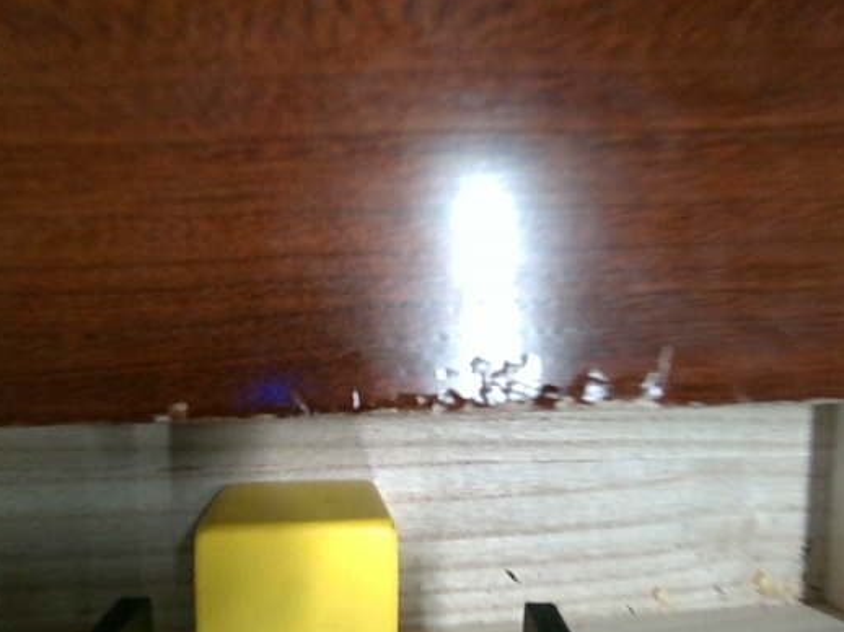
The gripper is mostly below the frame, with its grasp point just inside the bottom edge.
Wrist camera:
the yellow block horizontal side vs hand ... left
